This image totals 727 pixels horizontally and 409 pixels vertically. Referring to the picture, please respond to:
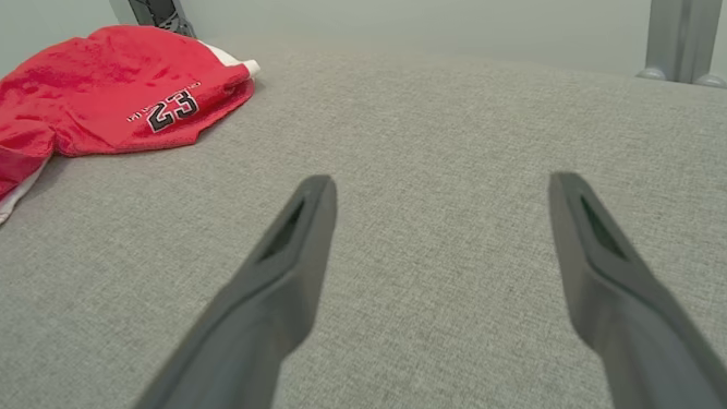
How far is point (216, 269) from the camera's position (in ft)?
0.964

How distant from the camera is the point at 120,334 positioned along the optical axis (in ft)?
0.914

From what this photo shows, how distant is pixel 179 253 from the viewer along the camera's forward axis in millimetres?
312

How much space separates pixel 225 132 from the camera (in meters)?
0.412

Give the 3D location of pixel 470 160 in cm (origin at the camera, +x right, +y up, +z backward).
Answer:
(6.4, 2.6, -31.7)

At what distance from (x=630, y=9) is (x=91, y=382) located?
2.144 feet

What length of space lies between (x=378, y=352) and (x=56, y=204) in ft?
0.883

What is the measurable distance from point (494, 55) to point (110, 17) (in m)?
0.648

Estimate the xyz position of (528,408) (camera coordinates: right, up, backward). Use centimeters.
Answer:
(5.9, -7.3, -19.6)

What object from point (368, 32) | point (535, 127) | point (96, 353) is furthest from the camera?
point (368, 32)

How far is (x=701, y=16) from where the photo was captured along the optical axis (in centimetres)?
57.0

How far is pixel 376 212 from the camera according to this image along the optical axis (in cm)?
29.8

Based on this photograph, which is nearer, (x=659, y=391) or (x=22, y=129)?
(x=659, y=391)

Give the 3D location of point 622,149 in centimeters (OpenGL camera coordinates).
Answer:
(15.1, 3.1, -29.8)

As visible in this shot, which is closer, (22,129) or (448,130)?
(448,130)

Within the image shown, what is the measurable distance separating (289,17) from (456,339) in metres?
0.892

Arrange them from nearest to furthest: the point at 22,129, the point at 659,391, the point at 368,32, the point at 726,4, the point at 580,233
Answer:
the point at 659,391 < the point at 580,233 < the point at 22,129 < the point at 726,4 < the point at 368,32

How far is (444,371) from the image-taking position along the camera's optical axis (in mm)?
217

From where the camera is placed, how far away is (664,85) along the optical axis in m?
0.369

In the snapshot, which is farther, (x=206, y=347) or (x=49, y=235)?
(x=49, y=235)

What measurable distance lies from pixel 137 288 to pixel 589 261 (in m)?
0.265

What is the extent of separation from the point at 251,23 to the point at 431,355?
0.982 metres

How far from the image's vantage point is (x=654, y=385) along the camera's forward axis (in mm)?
69
